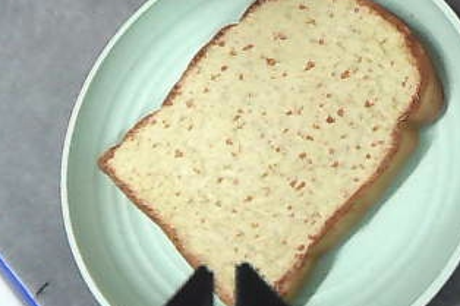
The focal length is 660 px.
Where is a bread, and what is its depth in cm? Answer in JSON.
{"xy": [283, 132], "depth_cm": 29.2}
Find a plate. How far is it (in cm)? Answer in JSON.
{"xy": [393, 264], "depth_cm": 27.4}
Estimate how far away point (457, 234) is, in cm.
25.5
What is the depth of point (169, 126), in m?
0.319
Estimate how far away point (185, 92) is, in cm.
32.3
